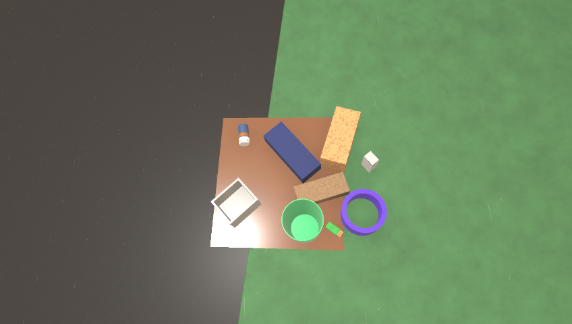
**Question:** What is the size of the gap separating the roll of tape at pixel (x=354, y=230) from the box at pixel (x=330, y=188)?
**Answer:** 0.6cm.

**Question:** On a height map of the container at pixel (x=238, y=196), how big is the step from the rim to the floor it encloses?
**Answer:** 4.6cm.

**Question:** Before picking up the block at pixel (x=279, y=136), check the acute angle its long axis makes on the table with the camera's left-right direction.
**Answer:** 50°.

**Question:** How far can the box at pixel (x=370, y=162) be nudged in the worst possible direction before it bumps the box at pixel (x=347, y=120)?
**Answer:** 3.3cm.

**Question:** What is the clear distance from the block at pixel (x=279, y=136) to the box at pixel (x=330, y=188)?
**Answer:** 0.8cm.

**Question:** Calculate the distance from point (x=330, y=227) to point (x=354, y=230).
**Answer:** 6.3cm.

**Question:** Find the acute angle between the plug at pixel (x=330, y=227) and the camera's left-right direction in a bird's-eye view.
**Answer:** 37°.

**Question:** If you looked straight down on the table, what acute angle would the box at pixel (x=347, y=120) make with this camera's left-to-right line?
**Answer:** 72°.

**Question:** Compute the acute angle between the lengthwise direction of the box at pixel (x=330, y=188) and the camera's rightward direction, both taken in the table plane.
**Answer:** 16°.

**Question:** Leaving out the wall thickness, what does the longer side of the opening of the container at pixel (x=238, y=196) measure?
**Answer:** 7.3cm.

